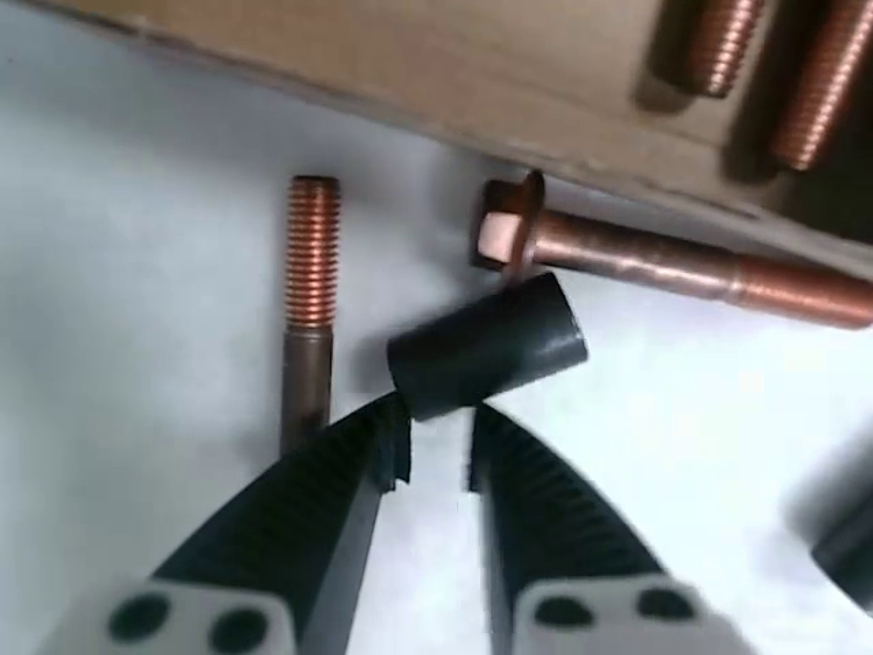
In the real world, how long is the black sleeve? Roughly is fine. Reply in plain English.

Estimated 37 millimetres.

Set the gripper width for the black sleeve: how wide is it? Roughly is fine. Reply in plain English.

Close to 18 millimetres.

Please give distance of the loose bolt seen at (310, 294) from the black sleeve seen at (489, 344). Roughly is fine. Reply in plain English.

Straight line: 35 millimetres.

